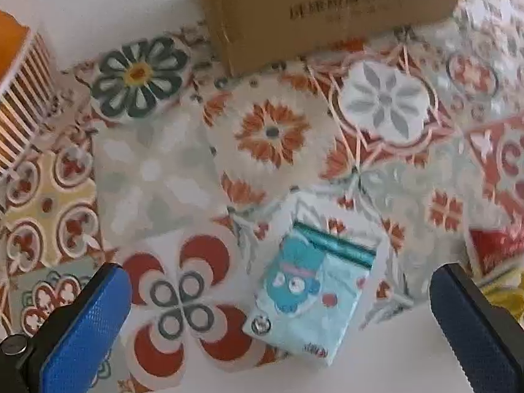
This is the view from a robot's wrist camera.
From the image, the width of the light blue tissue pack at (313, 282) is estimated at five centimetres.
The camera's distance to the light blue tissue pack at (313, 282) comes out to twenty centimetres.
